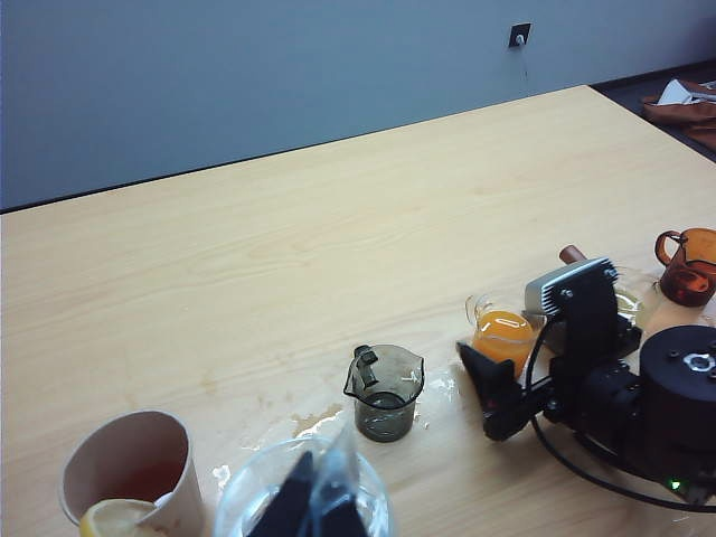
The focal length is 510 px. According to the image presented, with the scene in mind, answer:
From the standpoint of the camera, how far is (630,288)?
0.54 metres

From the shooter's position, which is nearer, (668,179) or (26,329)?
(26,329)

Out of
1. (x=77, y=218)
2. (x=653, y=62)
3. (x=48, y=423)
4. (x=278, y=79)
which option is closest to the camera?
(x=48, y=423)

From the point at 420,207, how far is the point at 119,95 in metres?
1.36

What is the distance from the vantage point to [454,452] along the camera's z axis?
410mm

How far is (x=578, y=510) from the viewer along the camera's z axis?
37.9cm

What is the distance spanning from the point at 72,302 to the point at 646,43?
2.82 m

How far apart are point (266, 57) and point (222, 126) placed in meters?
0.29

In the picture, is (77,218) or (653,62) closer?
(77,218)

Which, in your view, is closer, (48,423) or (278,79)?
(48,423)

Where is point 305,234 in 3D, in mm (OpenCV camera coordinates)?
(-73, -42, 599)

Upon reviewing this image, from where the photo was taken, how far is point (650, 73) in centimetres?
264.3

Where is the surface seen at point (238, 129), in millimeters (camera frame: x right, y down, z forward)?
(-466, -510, 1844)

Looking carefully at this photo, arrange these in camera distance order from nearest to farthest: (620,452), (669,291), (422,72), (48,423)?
1. (620,452)
2. (48,423)
3. (669,291)
4. (422,72)

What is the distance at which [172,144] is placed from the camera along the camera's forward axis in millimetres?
1781

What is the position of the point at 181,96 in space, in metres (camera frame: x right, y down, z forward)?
(-0.611, -0.570, 1.679)

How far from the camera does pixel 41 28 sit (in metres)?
1.39

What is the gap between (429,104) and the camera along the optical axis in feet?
7.04

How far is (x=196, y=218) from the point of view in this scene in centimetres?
61.8

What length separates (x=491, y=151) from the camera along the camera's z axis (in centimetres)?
73.1

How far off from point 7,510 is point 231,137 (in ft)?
5.37

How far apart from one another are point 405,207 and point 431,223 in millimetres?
42

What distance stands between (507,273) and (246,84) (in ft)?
4.79
